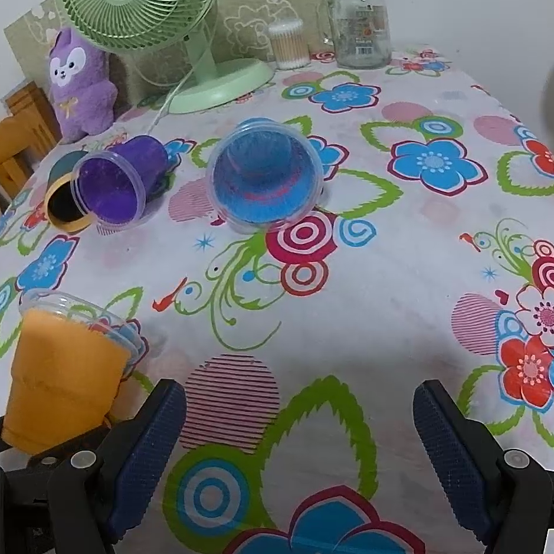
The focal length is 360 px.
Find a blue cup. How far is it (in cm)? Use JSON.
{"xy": [264, 176], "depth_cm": 28.1}
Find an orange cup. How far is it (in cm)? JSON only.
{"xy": [66, 370], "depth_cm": 14.9}
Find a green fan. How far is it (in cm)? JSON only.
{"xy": [160, 5], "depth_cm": 29.7}
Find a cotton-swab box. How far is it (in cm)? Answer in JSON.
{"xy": [288, 43], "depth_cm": 45.5}
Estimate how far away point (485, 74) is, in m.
0.545
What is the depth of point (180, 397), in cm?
11.0
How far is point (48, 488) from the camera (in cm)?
5.7
